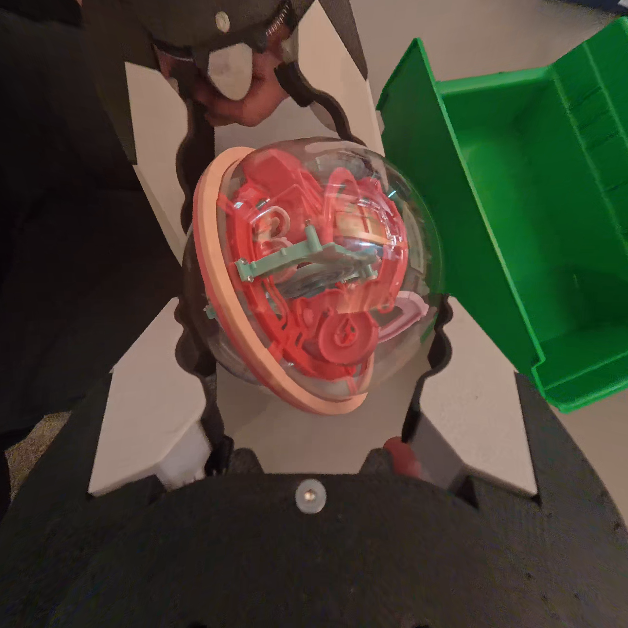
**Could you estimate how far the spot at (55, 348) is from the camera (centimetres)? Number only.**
25.2

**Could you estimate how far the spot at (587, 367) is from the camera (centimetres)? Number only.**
20.9

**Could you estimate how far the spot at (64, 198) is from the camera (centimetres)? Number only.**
25.2

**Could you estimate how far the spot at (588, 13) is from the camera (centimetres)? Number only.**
37.4

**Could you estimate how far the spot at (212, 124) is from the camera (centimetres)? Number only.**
20.0

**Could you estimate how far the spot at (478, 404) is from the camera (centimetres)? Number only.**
7.2

